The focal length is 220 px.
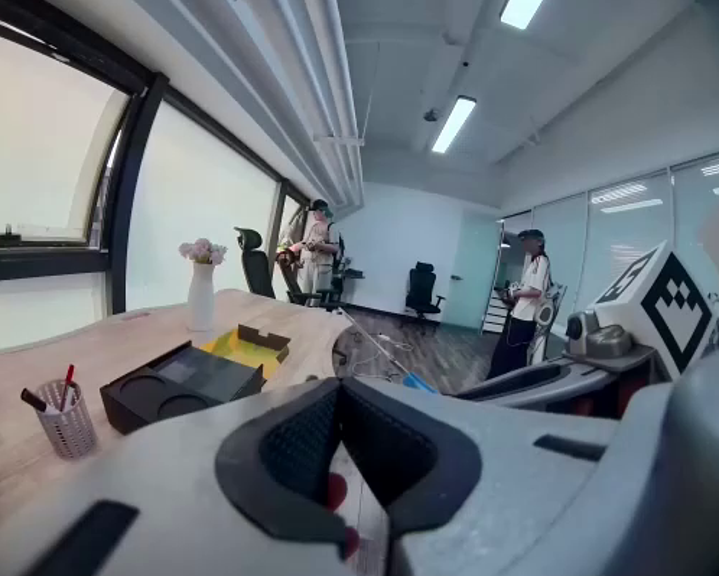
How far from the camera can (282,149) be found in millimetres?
1469

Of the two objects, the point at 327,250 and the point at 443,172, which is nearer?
the point at 327,250

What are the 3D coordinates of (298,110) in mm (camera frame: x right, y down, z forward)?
(-416, -1281, 1245)

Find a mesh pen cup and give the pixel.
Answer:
(64, 417)

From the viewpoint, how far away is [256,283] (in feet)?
4.477

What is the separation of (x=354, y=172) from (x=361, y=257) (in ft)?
6.268

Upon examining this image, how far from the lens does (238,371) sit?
41.7cm

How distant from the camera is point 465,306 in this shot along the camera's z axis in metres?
4.077

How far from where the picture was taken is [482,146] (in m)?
2.975

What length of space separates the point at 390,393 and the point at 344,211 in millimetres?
4245

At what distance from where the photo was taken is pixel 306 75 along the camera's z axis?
857mm

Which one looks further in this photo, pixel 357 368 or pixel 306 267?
pixel 306 267

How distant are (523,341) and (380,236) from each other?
2.960m

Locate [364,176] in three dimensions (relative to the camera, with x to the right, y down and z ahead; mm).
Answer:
(129, -2158, 3937)

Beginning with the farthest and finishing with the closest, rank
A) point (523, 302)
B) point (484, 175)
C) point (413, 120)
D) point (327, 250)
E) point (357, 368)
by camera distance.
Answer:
1. point (484, 175)
2. point (413, 120)
3. point (327, 250)
4. point (357, 368)
5. point (523, 302)

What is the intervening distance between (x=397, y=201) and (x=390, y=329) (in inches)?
93.53

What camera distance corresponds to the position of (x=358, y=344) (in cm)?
274.6

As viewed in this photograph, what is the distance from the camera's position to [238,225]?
66.48 inches
